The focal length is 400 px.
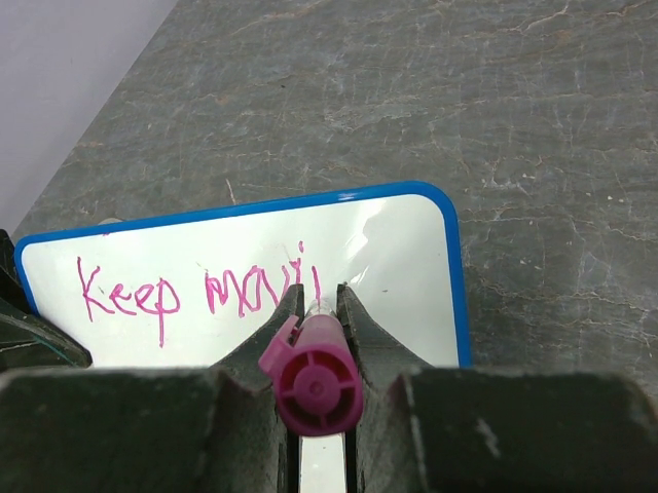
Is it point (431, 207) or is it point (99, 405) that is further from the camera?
point (431, 207)

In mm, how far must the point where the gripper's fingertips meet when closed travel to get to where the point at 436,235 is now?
67

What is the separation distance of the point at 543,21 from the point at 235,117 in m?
0.346

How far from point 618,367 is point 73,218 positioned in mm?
626

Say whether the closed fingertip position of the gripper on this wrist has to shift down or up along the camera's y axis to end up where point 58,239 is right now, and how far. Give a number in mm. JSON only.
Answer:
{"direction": "up", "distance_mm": 23}

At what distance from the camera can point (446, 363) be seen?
0.198m

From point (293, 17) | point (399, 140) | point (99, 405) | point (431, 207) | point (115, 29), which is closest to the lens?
point (99, 405)

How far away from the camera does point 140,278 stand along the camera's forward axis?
0.826 feet

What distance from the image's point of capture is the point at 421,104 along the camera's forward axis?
0.393 meters

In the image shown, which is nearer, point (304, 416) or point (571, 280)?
point (304, 416)

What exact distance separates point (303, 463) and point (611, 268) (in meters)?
0.243

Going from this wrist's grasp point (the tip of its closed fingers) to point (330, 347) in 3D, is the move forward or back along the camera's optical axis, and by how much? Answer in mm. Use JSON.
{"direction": "back", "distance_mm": 75}

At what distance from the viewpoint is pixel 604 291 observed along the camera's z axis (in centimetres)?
26.7

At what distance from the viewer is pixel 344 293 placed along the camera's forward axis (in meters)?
0.138

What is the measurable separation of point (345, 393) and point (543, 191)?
296 millimetres

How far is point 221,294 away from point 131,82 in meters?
0.567

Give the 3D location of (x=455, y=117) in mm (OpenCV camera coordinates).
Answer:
(119, -120, 371)

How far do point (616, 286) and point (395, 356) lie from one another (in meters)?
0.255

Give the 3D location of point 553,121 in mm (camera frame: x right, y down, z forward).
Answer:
(188, -104, 331)

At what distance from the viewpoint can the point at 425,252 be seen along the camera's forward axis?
7.39 inches

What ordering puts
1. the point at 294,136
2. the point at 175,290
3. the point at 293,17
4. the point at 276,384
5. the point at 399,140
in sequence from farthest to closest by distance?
the point at 293,17, the point at 294,136, the point at 399,140, the point at 175,290, the point at 276,384

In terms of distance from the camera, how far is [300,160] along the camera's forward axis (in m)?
0.426

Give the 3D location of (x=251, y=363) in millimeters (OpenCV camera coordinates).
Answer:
(-15, 24, 82)

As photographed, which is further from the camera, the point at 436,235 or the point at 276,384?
the point at 436,235

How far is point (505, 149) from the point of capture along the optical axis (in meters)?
0.338

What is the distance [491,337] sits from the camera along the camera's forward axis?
0.284 m

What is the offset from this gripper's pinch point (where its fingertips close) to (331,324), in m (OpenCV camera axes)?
(0.003, 0.002, -0.046)
